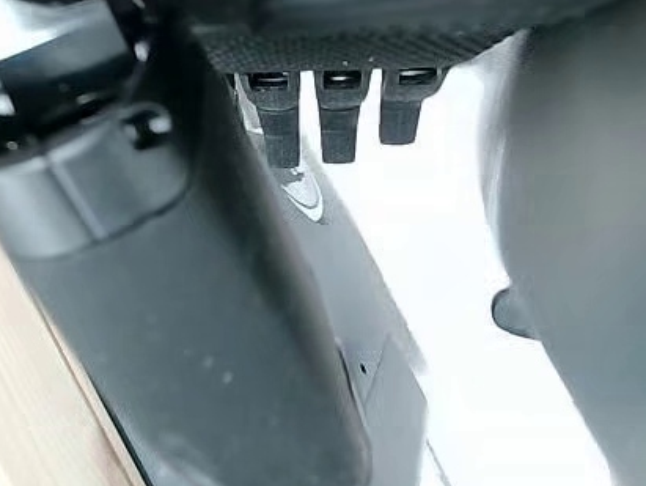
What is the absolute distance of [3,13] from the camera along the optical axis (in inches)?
1.82

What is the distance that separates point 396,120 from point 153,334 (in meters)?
0.105

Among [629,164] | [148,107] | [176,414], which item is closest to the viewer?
[148,107]

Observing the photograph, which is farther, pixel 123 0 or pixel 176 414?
pixel 176 414

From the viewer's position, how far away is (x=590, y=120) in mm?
107

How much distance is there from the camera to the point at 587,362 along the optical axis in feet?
0.383

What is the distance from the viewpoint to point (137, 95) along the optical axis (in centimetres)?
4.8

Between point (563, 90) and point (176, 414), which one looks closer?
point (176, 414)

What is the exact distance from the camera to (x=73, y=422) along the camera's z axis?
0.267 metres

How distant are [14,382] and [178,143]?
261 millimetres

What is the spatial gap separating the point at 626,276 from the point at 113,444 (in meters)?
0.283

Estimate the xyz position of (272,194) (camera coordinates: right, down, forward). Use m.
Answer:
(-0.008, -0.007, 0.069)

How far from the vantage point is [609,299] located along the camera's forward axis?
108 millimetres

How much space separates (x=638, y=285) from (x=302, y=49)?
8.2 cm

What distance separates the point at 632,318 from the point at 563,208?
2.7 centimetres

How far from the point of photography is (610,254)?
0.107m

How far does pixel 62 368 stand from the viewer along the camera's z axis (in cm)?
27.1

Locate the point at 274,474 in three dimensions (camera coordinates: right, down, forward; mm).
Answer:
(-9, 41, 86)

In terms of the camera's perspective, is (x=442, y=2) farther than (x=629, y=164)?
No

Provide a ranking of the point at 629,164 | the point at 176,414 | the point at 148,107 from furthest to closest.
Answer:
the point at 629,164 > the point at 176,414 > the point at 148,107

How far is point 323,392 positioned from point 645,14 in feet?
0.317

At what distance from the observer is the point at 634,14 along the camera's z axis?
99mm

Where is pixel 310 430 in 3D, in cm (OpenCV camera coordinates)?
(-0.2, 3.2, 8.3)
